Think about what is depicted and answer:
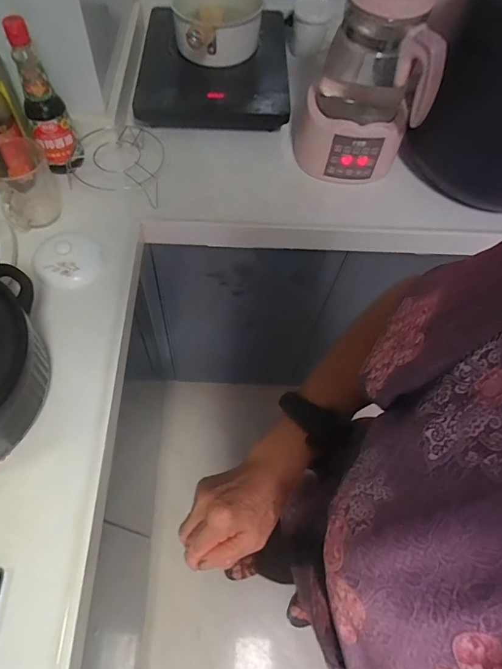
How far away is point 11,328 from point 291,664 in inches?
42.52

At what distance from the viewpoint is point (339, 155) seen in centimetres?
69.6

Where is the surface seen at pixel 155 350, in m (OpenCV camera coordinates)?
(-0.268, 0.045, 1.116)

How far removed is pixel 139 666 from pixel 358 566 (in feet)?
3.568

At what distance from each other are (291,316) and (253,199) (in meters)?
0.340

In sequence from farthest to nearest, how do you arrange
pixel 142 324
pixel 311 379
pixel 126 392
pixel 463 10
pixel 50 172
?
pixel 126 392, pixel 142 324, pixel 50 172, pixel 463 10, pixel 311 379

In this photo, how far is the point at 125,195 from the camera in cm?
66.9

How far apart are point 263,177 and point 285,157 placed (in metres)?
0.066

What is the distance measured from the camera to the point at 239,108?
773mm

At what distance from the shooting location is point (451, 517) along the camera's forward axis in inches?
7.30

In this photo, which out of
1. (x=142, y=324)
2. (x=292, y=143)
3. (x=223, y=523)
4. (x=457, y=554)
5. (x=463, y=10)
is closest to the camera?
(x=457, y=554)

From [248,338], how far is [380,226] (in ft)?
1.569

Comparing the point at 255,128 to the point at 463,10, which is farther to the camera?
the point at 255,128

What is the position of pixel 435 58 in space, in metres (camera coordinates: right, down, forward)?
(0.245, -0.368, 0.586)

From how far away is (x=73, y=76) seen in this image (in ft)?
2.173

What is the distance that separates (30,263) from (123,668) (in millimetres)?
1021

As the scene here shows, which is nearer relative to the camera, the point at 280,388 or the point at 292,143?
the point at 292,143

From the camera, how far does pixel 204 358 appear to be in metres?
1.155

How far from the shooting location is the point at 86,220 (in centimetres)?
68.5

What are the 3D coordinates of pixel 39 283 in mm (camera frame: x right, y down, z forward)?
(-312, -75, 584)

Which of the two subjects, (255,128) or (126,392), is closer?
(255,128)

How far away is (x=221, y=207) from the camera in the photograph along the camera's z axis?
0.695 metres

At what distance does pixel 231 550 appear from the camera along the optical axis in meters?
0.352
